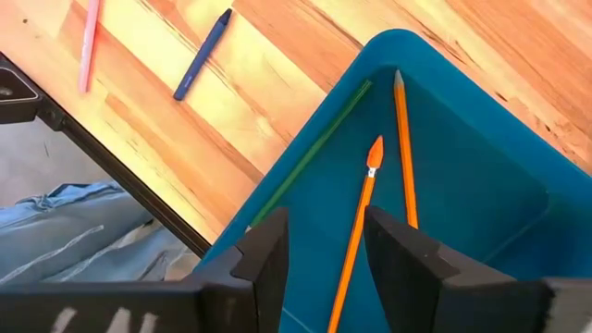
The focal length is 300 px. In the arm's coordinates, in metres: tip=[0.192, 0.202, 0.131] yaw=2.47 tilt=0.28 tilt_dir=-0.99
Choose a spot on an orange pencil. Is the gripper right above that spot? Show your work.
Orange pencil: pixel (376, 151)
Where the gripper would land: (361, 145)
Offset right in the picture ~ 0.012 m
Offset up in the picture ~ -0.004 m
Picture right, in the arm's axes = (cos(yaw), sin(yaw)) = (cos(2.47), sin(2.47)) = (-0.783, 0.622)
Picture up, in the arm's axes = (-sin(yaw), cos(yaw)) = (-0.622, -0.783)
Move = offset right * picture right + offset up * picture up = 0.012 * (-0.783, 0.622) + (-0.004) * (-0.622, -0.783) = (-0.007, 0.011) m
Goal = tip + move = (0.192, 0.202) + (-0.007, 0.011) = (0.185, 0.213) m
Distance to move = sqrt((-0.007)**2 + 0.011**2) = 0.013 m
Lined up (within 0.02 m)? 0.013 < 0.02, so yes
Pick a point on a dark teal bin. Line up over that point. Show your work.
Dark teal bin: pixel (504, 193)
Where the gripper would land: (361, 145)
Offset right in the picture ~ 0.107 m
Offset up in the picture ~ -0.032 m
Picture right, in the arm's axes = (cos(yaw), sin(yaw)) = (cos(2.47), sin(2.47)) = (-0.783, 0.622)
Picture up, in the arm's axes = (-sin(yaw), cos(yaw)) = (-0.622, -0.783)
Move = offset right * picture right + offset up * picture up = 0.107 * (-0.783, 0.622) + (-0.032) * (-0.622, -0.783) = (-0.064, 0.092) m
Goal = tip + move = (0.192, 0.202) + (-0.064, 0.092) = (0.128, 0.294) m
Distance to move = sqrt((-0.064)**2 + 0.092**2) = 0.112 m
Lined up before the move (within 0.02 m)? 0.112 >= 0.02, so no
